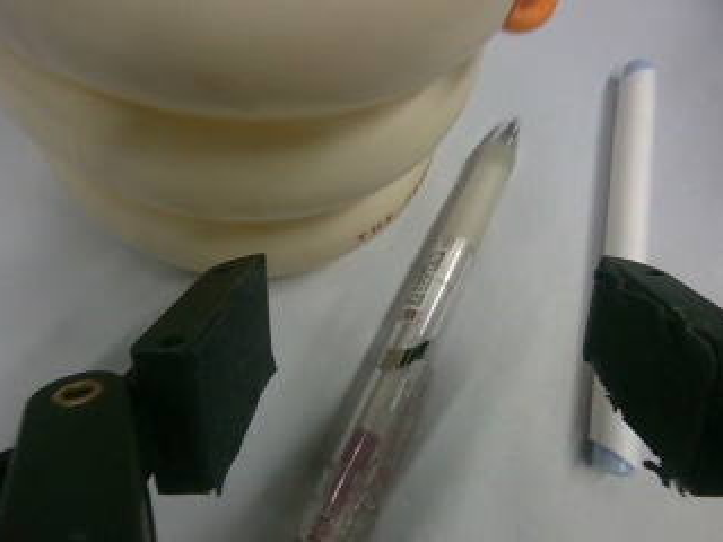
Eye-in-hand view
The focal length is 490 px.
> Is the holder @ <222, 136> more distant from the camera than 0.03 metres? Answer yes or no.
Yes.
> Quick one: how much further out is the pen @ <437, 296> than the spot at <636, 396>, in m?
0.054 metres.
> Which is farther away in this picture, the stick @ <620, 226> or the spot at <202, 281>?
The stick @ <620, 226>.
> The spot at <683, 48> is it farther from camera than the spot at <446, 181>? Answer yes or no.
Yes.
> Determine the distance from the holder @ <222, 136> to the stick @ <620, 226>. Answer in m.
0.129 metres.
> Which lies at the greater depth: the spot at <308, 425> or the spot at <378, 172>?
The spot at <308, 425>.
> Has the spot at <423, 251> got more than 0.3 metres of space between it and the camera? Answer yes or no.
No.
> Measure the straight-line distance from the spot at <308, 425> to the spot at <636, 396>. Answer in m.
0.075 metres.
